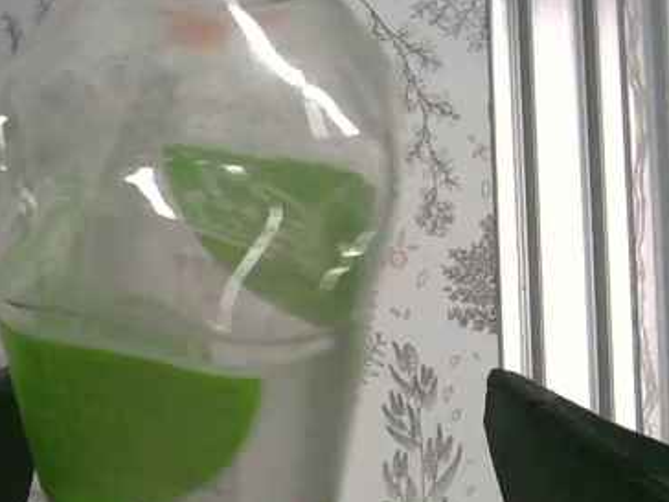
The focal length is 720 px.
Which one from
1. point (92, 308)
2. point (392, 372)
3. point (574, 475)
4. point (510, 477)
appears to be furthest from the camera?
point (392, 372)

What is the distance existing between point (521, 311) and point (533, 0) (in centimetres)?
14.6

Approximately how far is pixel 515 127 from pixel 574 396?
0.414 ft

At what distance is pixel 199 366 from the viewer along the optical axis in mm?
88

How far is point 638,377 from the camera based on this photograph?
0.337 m

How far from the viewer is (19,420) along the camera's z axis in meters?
0.128

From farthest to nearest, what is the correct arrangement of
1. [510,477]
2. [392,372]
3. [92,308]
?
1. [392,372]
2. [510,477]
3. [92,308]

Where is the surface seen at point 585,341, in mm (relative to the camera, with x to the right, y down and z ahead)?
(113, 41, 339)

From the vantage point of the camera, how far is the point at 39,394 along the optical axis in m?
0.097

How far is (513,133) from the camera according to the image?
0.349 metres

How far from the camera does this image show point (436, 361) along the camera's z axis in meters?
0.337

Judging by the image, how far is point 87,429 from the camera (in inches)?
3.83

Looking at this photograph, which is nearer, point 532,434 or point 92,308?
point 92,308

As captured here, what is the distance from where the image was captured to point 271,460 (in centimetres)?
9.9

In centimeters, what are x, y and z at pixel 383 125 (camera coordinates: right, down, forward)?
(2.2, -5.8, 34.8)

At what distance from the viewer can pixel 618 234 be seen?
34.4cm

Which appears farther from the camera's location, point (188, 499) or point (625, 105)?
point (625, 105)

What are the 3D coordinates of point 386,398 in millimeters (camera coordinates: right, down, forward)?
(24, 68, 335)

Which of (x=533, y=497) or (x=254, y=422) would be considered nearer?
(x=254, y=422)

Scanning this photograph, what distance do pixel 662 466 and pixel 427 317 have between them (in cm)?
24.5

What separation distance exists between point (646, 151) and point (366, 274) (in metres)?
0.139

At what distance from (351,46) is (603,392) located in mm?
198
